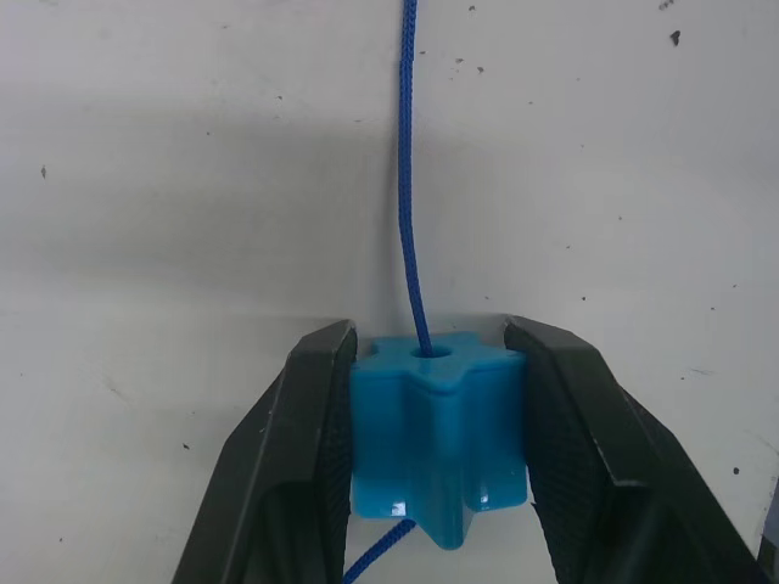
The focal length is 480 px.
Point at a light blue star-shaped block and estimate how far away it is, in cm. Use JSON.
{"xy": [436, 420], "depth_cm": 7.6}
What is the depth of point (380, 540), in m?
0.095
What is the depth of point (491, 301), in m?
0.104
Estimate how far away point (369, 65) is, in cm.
9.5
